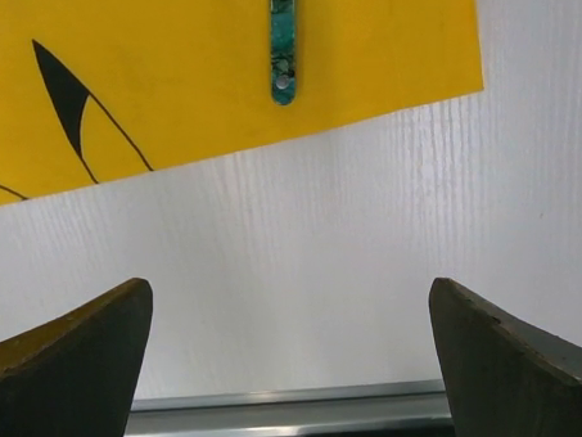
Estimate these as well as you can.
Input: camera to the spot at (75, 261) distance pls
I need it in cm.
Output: roughly 30.5 cm
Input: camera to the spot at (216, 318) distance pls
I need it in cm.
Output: roughly 31.7 cm
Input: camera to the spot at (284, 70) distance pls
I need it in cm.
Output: roughly 24.8 cm
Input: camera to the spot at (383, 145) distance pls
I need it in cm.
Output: roughly 26.8 cm
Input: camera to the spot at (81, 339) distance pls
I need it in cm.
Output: roughly 10.0 cm
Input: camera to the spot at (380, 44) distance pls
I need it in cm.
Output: roughly 24.6 cm
